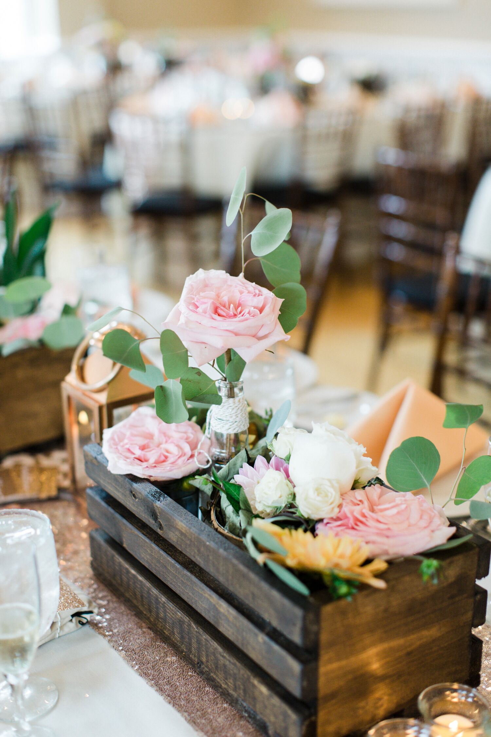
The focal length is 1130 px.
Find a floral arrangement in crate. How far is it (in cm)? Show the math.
Position in the image: (219, 320)
Endpoints: (154, 397), (289, 211)
Apparent size = √((289 − 154)² + (397 − 211)²) = 230 px
True size ≈ 18.7 cm
Distance = focal length × true size / apparent size = 1130 × 18.7 / 230 = 91.9 cm
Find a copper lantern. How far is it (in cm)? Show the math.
Position in the image: (96, 399)
Endpoints: (73, 490), (118, 323)
Apparent size = √((118 − 73)² + (490 − 323)²) = 173 px
True size ≈ 17.4 cm
Distance = focal length × true size / apparent size = 1130 × 17.4 / 173 = 113.7 cm
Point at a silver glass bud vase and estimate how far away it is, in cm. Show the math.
Position in the image: (227, 422)
Endpoints: (222, 466), (232, 381)
Apparent size = √((232 − 222)² + (466 − 381)²) = 86 px
True size ≈ 7.4 cm
Distance = focal length × true size / apparent size = 1130 × 7.4 / 86 = 97.2 cm
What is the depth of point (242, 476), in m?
0.915
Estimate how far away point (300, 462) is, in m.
0.869
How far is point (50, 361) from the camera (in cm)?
131.2
